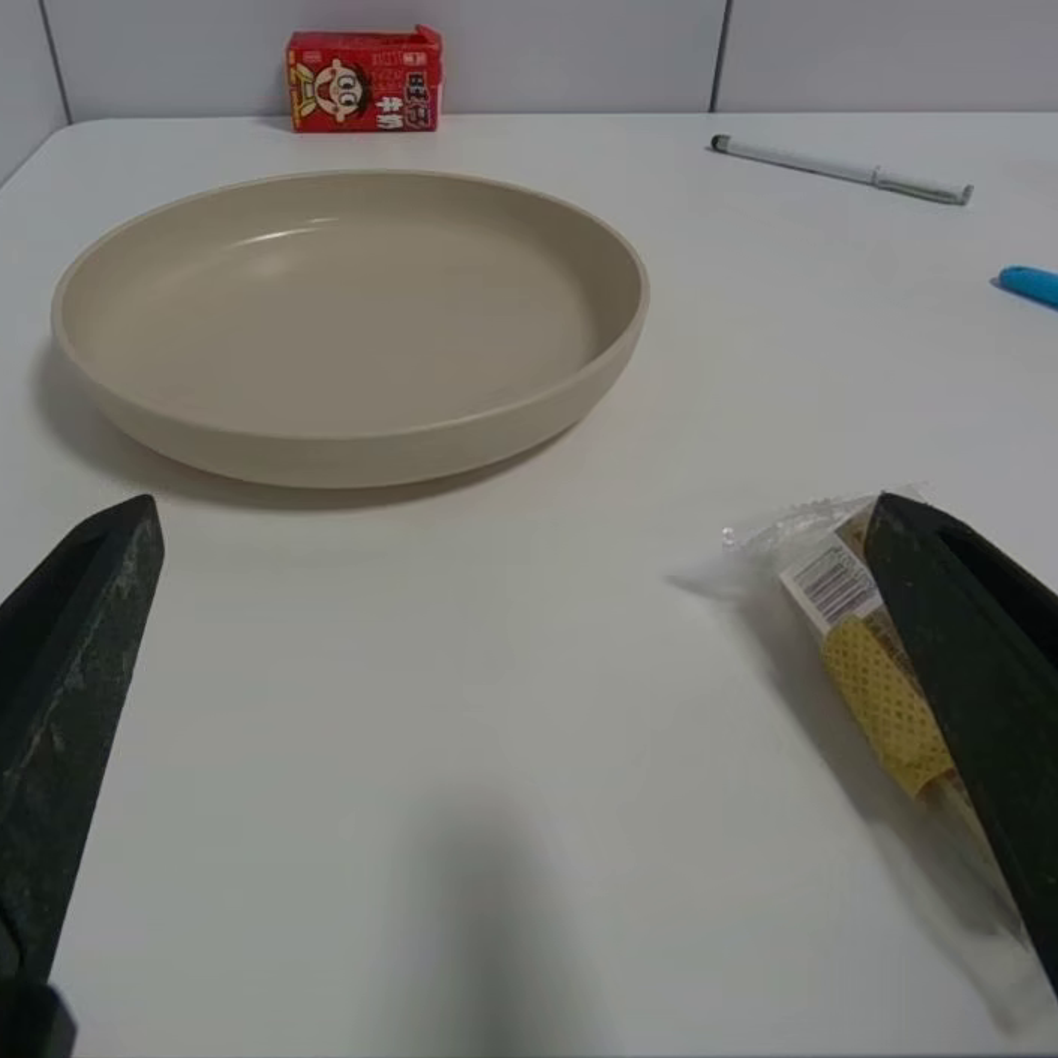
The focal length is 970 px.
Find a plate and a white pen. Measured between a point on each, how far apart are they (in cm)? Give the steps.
Plate: pixel (337, 327), depth ≈ 38.0 cm
White pen: pixel (863, 174), depth ≈ 49.8 cm
Offset across the image ≈ 28.2 cm
Depth offset = 49.8 − 38.0 = 11.8 cm
Straight-line distance = √(offset across the image² + depth offset²) = √(28.2² + 11.8²) = 30.6 cm
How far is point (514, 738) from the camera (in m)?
0.23
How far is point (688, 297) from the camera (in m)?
0.40
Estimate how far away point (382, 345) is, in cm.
36.9
